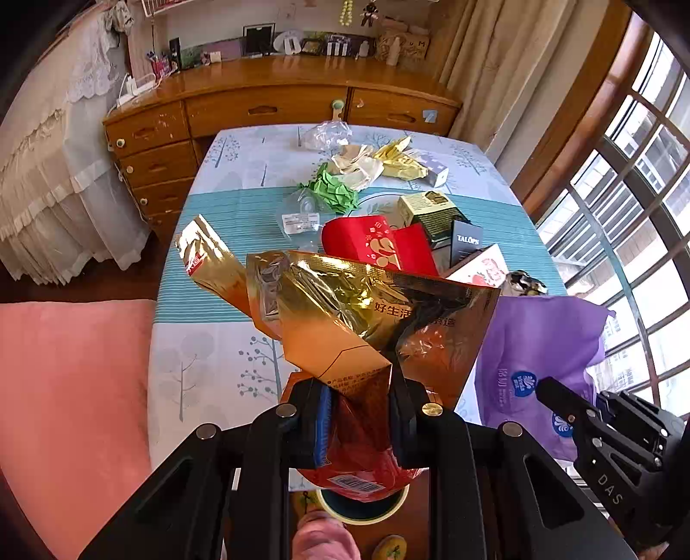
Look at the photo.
Between the spot at (495, 379) and the spot at (531, 113), the greater distance from the camera belongs to the spot at (531, 113).
From the viewpoint of this photo, the spot at (529, 185) is 24 in away.
From the spot at (400, 327) to the spot at (375, 94) it is 30 in.
Of the spot at (375, 94) and the spot at (400, 327), the camera is farther from the spot at (375, 94).
The spot at (188, 429) lies at roughly 8 in from the camera.
The depth of the spot at (244, 165) is 16 in.
